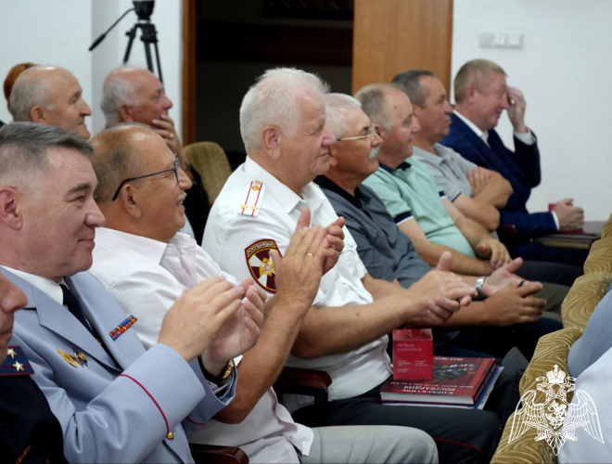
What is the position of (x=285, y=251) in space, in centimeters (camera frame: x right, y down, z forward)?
(-5, 5, 187)

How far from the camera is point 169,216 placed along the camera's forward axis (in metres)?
1.64

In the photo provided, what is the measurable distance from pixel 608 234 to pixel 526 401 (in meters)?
1.97

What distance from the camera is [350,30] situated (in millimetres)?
8250

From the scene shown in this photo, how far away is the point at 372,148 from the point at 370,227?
0.27m

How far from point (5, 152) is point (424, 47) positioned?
4.78 m

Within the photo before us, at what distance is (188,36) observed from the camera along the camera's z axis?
567 centimetres

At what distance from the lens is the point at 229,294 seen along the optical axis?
1316 mm

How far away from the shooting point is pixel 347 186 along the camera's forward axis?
2621 mm

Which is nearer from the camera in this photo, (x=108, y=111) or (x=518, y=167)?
(x=108, y=111)

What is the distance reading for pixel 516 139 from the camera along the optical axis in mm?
4516

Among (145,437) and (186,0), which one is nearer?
(145,437)

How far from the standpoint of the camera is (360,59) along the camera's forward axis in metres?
5.73

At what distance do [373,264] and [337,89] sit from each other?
6.15 meters

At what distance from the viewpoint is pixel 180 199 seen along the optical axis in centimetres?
167

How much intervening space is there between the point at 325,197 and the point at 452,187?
55.7 inches

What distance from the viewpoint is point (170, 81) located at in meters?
5.61

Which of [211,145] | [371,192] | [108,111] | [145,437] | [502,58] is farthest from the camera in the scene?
[502,58]

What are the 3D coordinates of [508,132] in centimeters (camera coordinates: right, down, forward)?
(153, -75, 569)

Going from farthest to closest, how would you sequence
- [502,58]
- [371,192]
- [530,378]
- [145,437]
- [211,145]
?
[502,58]
[211,145]
[371,192]
[530,378]
[145,437]

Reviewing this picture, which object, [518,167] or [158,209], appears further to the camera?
[518,167]

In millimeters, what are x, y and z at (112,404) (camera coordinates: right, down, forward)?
(-301, 268, 1172)

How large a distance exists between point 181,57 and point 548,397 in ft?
15.8
